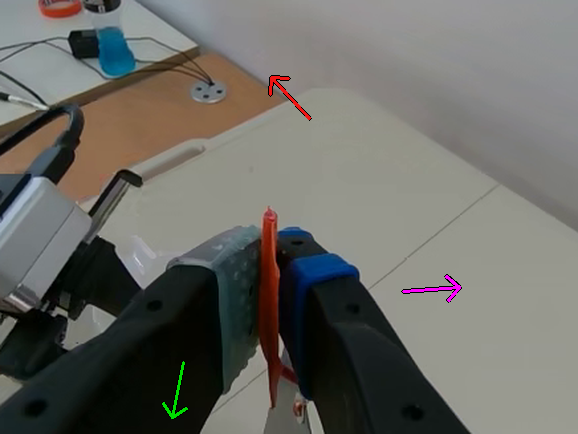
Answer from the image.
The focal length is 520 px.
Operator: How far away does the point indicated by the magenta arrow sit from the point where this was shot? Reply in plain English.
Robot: Approximately 48.9 cm.
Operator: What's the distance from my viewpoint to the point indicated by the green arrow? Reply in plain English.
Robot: Close to 8.9 cm.
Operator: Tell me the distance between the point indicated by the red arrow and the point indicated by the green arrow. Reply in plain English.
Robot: 101.9 cm or so.
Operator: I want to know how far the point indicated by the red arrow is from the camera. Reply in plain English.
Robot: Depth: 105.8 cm.
